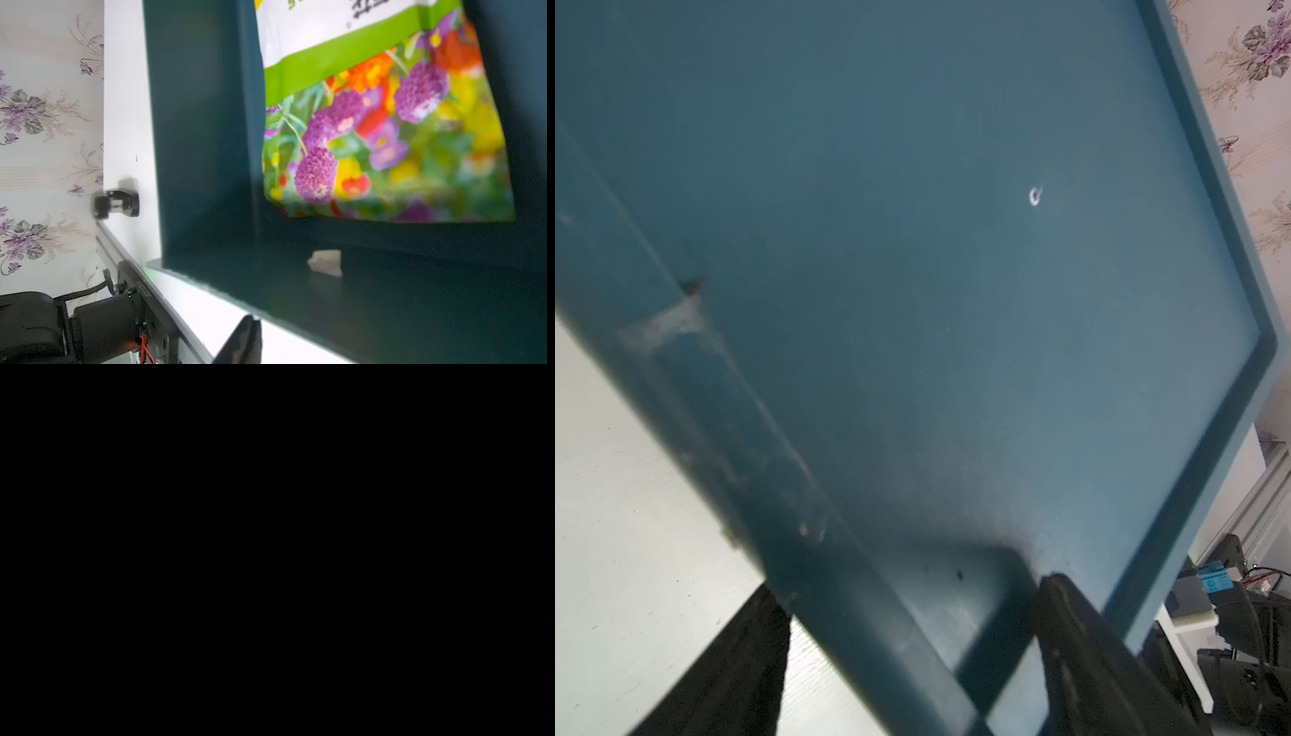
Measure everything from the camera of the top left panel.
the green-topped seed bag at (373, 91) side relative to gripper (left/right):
right
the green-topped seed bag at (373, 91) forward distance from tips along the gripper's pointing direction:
5.2 centimeters
